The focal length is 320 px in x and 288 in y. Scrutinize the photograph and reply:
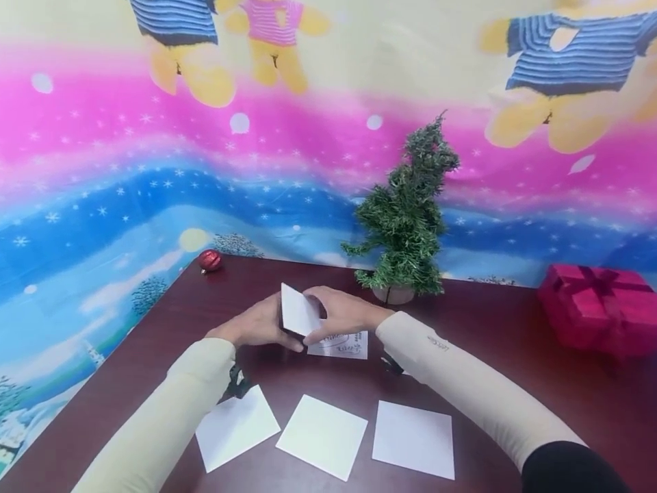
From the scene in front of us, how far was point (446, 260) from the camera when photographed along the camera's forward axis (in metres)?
0.746

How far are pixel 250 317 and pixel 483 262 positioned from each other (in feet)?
1.745

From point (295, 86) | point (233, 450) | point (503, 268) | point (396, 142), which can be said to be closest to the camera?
point (233, 450)

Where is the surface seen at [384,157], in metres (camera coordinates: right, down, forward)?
(0.106, -0.187, 0.606)

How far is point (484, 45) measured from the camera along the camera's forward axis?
48.0 centimetres

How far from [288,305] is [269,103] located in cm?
39.8

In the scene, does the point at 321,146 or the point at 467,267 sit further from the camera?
the point at 467,267

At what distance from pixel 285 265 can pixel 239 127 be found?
1.256 ft

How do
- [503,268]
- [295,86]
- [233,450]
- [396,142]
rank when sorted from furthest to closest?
1. [503,268]
2. [396,142]
3. [295,86]
4. [233,450]

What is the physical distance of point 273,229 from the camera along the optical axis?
0.731 meters

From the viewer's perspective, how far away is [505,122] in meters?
0.513

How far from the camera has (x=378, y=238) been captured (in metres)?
0.629

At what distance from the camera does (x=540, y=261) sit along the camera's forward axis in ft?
2.284

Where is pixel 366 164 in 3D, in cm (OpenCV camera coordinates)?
(7.3, -17.3, 61.2)

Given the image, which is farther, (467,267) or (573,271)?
(467,267)

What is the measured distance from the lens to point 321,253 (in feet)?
2.546

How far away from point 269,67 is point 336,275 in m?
0.495

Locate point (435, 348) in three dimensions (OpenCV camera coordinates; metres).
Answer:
(0.137, 0.145, 0.414)

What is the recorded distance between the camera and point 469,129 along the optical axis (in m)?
0.552

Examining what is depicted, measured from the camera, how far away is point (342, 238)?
751 millimetres

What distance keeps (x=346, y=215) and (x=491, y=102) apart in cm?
34.6

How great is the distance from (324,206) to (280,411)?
443 millimetres

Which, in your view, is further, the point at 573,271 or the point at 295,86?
the point at 573,271
